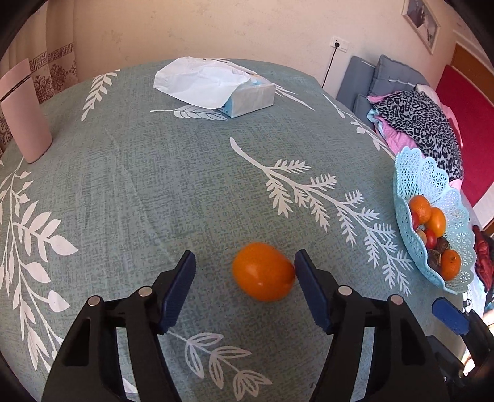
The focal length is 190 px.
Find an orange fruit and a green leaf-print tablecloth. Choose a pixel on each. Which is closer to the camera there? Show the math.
Orange fruit: at (262, 272), depth: about 10.4 cm
Green leaf-print tablecloth: at (154, 185), depth: about 15.9 cm
Comparison: 10.4 < 15.9
Closer: orange fruit
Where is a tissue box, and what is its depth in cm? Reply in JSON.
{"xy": [247, 99], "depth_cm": 22.5}
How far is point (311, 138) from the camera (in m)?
0.244
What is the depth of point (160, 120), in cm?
21.0
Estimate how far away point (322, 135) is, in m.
0.254
